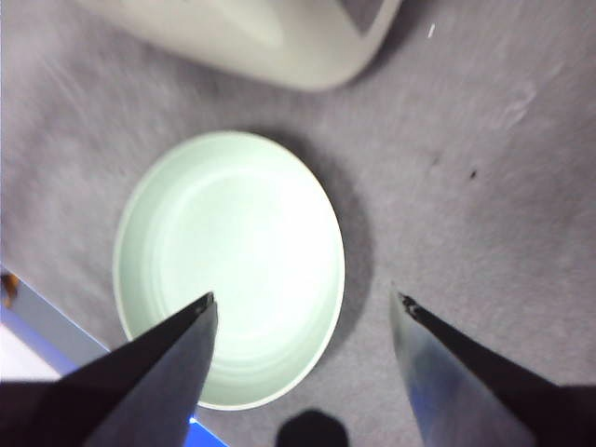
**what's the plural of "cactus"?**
cacti or cactuses

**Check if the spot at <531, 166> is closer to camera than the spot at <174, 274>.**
yes

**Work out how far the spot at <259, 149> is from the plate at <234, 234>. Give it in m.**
around 0.070m

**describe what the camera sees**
A round, shallow dish sits on a mottled grey surface between dark gripper fingers, with a curved beige object at the top and something blue at the lower left.

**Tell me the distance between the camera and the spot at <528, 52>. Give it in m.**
around 0.257m

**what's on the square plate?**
The plate is round, and it's empty.

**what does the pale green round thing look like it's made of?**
It looks like smooth plastic.

